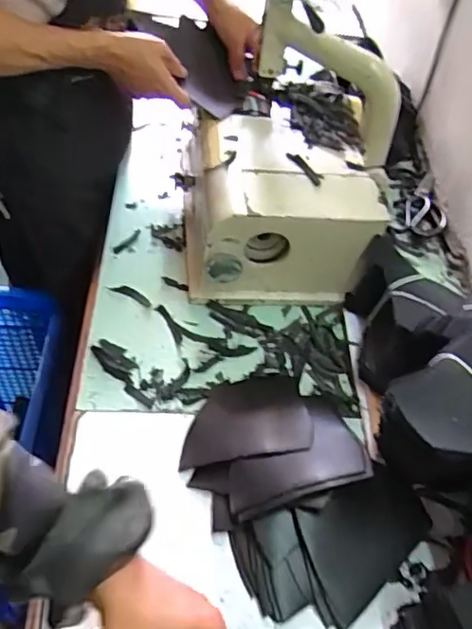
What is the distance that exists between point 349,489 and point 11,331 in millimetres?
760

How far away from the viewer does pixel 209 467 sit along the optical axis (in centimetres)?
58.1

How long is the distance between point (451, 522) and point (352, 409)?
0.517 feet

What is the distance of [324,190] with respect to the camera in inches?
27.92

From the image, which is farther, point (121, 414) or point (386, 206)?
point (386, 206)

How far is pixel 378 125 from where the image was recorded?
0.750 meters

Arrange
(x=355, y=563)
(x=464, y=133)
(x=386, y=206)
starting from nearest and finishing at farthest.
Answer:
1. (x=355, y=563)
2. (x=386, y=206)
3. (x=464, y=133)

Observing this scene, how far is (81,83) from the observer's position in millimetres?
722

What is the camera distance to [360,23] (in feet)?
4.727

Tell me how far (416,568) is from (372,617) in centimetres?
6.7

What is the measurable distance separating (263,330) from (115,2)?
0.469 metres

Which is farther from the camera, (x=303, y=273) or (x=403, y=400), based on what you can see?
(x=303, y=273)

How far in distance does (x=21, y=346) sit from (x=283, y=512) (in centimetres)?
72.7

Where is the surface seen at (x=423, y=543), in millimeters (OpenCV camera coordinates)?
(187, 229, 561)

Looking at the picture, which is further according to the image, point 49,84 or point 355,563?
point 49,84

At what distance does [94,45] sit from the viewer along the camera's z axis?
667mm

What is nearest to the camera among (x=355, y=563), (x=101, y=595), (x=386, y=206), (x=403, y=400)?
(x=101, y=595)

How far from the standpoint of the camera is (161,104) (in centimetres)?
95.9

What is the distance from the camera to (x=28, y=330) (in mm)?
1073

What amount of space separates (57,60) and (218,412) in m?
0.450

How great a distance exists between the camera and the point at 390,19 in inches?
47.74

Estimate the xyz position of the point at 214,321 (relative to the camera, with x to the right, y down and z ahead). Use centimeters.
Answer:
(-2.8, 0.9, 72.4)

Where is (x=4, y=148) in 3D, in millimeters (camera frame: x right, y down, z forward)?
(-308, -221, 740)
